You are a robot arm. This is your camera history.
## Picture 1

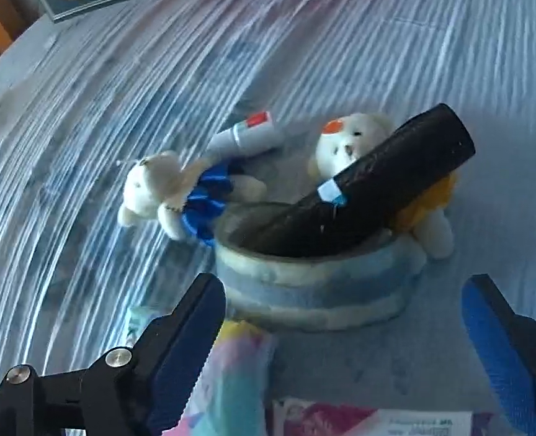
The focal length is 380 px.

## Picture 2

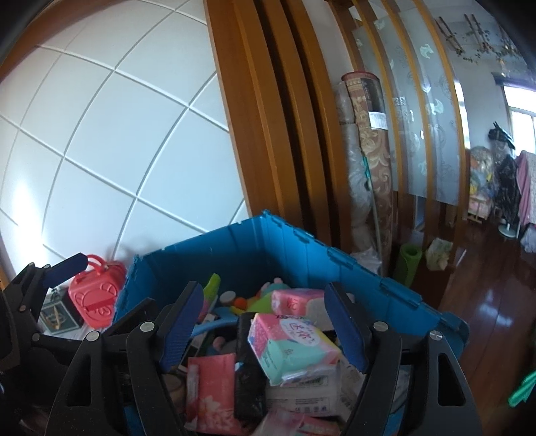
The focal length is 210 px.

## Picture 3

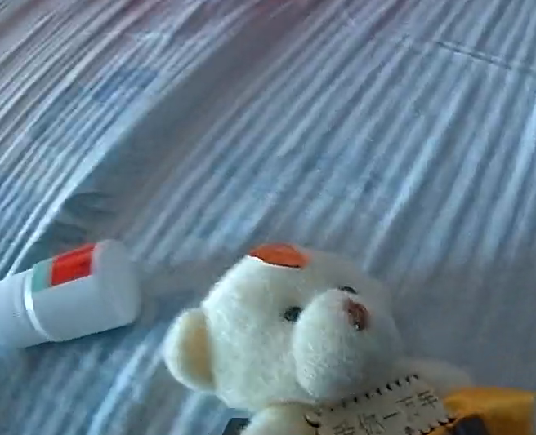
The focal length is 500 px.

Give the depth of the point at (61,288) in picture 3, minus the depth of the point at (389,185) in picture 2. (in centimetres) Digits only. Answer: -80.9
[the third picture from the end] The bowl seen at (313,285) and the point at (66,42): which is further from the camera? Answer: point at (66,42)
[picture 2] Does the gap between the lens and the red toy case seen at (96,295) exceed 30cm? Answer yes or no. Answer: Yes
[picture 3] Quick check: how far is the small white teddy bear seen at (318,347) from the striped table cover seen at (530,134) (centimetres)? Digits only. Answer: 13.8
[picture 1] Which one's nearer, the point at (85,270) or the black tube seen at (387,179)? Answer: black tube seen at (387,179)
